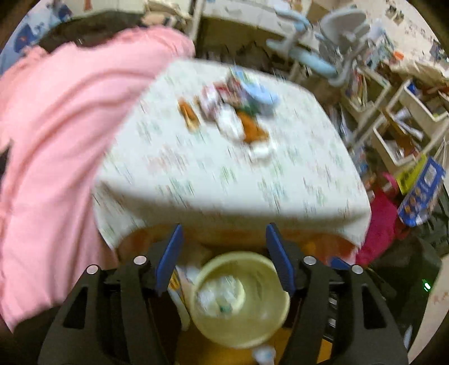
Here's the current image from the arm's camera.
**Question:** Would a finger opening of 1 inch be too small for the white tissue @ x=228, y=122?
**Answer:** Yes.

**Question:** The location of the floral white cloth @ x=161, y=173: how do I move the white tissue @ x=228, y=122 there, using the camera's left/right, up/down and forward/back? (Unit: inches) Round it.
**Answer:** Left: 3 inches, then down: 3 inches, then back: 3 inches.

